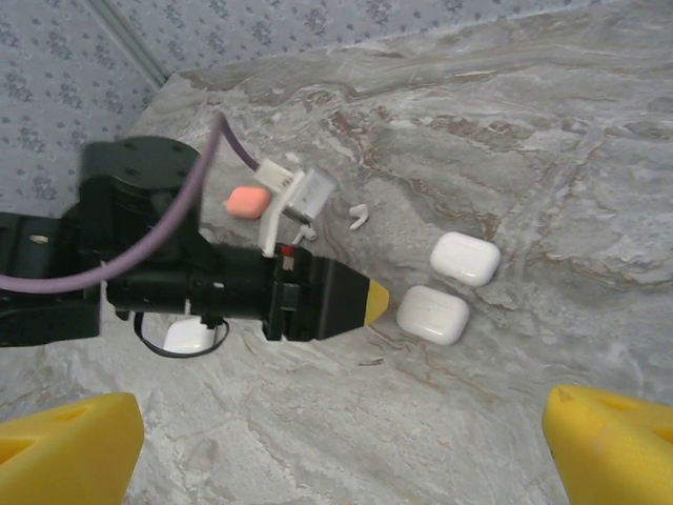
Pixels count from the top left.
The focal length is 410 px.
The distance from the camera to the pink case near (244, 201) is 531 millimetres.
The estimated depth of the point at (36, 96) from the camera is 731 millimetres.
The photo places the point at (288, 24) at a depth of 717 millimetres.
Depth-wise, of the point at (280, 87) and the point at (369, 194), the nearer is the point at (369, 194).
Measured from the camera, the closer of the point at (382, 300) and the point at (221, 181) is the point at (382, 300).
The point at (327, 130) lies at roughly 579 millimetres from the camera.
